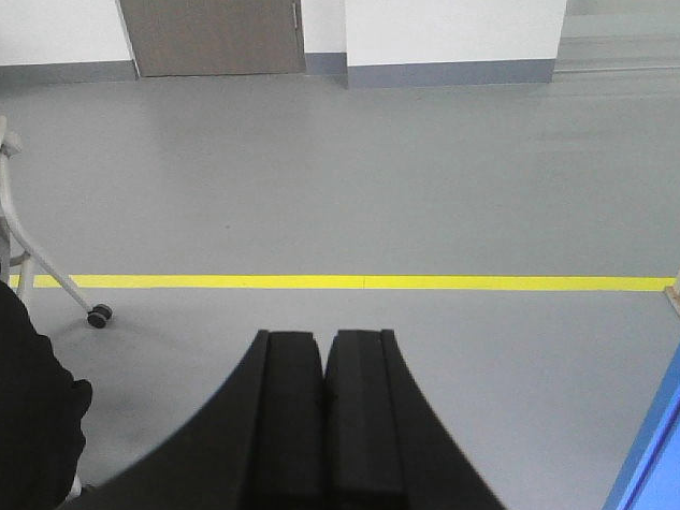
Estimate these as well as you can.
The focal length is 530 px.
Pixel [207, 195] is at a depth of 6.2 feet.
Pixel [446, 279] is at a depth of 4.8 feet.
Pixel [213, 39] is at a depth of 9.0 feet.
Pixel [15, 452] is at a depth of 2.1 feet.
